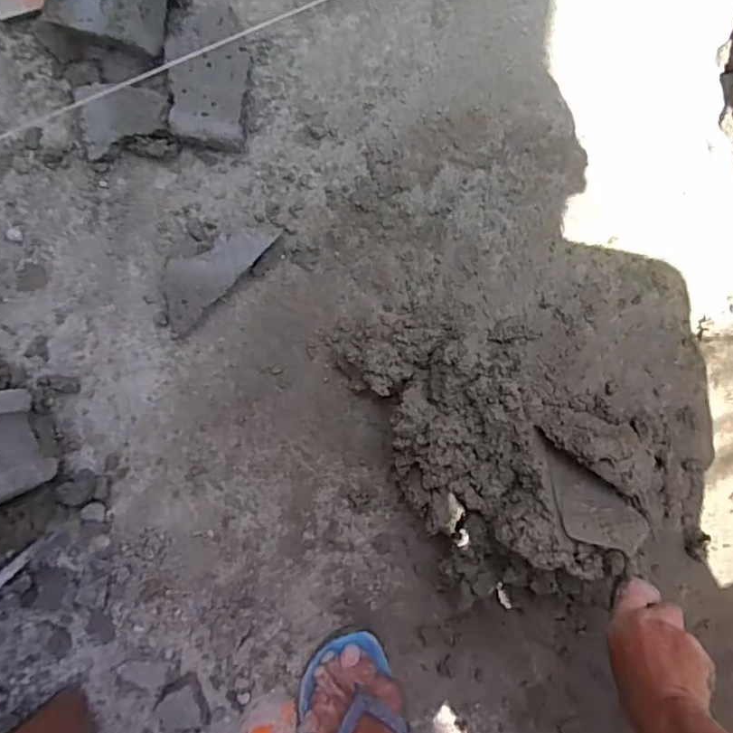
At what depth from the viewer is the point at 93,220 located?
25.97 inches

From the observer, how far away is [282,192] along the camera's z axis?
63.8 centimetres

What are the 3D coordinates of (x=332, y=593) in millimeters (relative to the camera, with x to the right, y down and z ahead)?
(-32, 241, 655)

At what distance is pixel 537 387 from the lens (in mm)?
627

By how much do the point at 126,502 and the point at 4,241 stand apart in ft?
1.017

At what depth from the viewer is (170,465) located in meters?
0.661

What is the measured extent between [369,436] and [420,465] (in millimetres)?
83

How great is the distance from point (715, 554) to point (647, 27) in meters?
0.599

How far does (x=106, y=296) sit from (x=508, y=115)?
48.7 centimetres

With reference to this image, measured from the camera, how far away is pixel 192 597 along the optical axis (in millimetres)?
670

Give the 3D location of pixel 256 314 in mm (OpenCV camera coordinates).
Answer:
(-116, -58, 646)

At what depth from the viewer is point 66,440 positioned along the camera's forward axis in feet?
2.182

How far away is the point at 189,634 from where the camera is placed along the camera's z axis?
67.2 centimetres

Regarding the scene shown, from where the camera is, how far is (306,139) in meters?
0.632

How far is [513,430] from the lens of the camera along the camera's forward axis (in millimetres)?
561

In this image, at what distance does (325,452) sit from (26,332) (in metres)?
0.346

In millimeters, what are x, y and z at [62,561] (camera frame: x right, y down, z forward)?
(-313, 201, 665)

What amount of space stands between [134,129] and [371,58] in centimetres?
26.7
